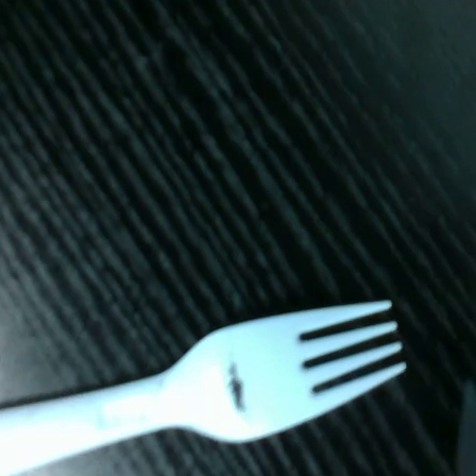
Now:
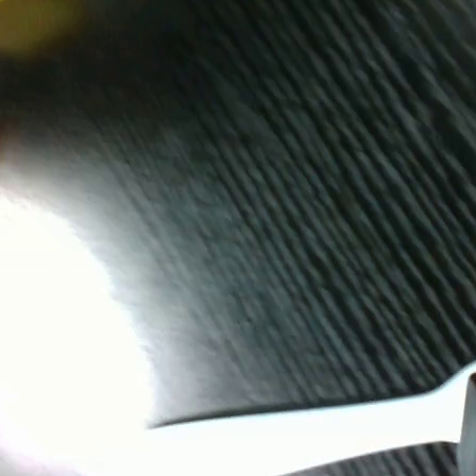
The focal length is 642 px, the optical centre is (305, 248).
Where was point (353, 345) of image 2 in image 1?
[74, 324]
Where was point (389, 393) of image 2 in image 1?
[118, 378]
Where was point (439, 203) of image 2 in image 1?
[171, 155]
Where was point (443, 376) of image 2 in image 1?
[176, 353]
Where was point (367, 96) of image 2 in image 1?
[81, 23]
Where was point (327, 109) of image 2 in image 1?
[33, 37]
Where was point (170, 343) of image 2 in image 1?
out of view
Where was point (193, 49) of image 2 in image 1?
out of view
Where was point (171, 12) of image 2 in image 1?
out of view
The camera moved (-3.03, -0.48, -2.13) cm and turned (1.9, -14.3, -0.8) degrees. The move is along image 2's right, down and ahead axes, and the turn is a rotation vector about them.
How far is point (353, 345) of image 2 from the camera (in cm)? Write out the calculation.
Match in image 1: (74, 324)
Lens distortion: small
Corrected for the turn = (74, 324) rotated by (-1.9, 14.3, 0.8) degrees = (242, 339)
Shift in x = 242 - 353 = -111 px
Pixels from centre = 242 - 305 = -63 px
Depth = (focal length * move right - pixels from centre * move ahead) / shift = (642 * (-3.03) - (-63) * (-2.13)) / (-111) = (-1945.26 - 134.19) / (-111) = -2079.45 / (-111) = 18.7 cm
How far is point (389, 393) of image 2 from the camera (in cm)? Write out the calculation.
Match in image 1: (118, 378)
Lens distortion: small
Corrected for the turn = (118, 378) rotated by (-1.9, 14.3, 0.8) degrees = (281, 393)
Shift in x = 281 - 389 = -108 px
Pixels from centre = 281 - 305 = -24 px
Depth = (focal length * move right - pixels from centre * move ahead) / shift = (642 * (-3.03) - (-24) * (-2.13)) / (-108) = (-1945.26 - 51.12) / (-108) = -1996.38 / (-108) = 18.5 cm
